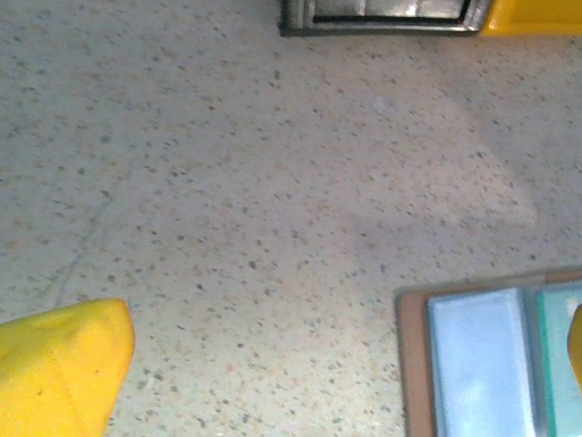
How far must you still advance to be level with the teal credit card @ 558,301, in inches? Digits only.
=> 5.4
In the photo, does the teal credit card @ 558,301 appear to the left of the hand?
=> nope
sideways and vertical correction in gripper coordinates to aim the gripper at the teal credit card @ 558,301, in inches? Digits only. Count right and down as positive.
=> 5.1, 4.9
